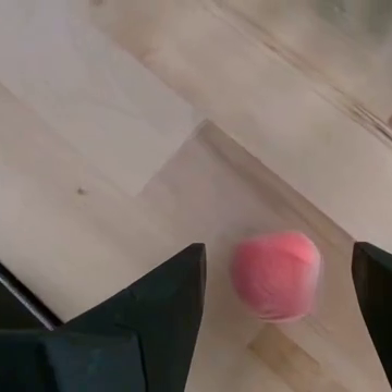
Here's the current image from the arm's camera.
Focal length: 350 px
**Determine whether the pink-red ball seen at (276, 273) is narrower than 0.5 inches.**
no

